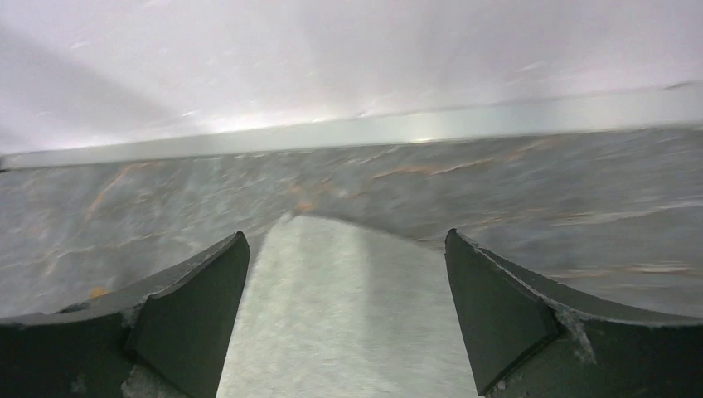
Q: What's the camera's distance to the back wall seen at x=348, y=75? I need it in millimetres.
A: roughly 207mm
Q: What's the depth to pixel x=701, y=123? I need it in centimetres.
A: roughly 15.3cm
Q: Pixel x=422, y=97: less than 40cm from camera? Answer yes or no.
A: yes
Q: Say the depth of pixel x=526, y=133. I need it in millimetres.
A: roughly 184mm
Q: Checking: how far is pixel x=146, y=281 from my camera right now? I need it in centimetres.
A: roughly 9.4cm
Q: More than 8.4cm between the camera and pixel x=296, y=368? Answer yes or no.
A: yes
